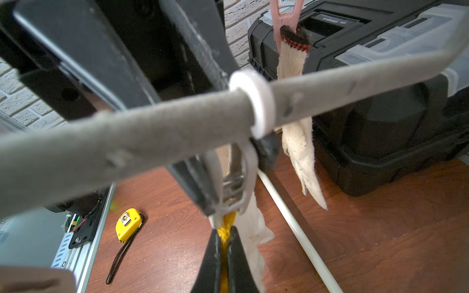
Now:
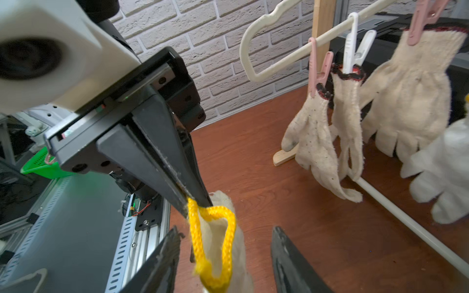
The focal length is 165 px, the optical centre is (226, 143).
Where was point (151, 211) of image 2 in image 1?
[86, 226]
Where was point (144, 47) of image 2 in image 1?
hidden
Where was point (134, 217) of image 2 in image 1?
[71, 233]
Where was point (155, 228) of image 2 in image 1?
[87, 245]
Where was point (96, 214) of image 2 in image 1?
[47, 230]
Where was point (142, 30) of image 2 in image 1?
hidden
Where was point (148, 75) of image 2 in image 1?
moved
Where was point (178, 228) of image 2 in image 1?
[108, 248]
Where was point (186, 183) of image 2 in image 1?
moved
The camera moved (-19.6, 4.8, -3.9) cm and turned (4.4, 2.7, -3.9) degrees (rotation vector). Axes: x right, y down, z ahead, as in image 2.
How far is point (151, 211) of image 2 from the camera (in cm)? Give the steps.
Match in image 1: (86, 226)
Lens distortion: small, but non-square pixels can throw off triangulation
Depth by eye ≈ 43.5 cm
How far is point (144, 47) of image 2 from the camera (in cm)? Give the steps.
Match in image 1: hidden, so can't triangulate
Depth by eye ≈ 53.5 cm
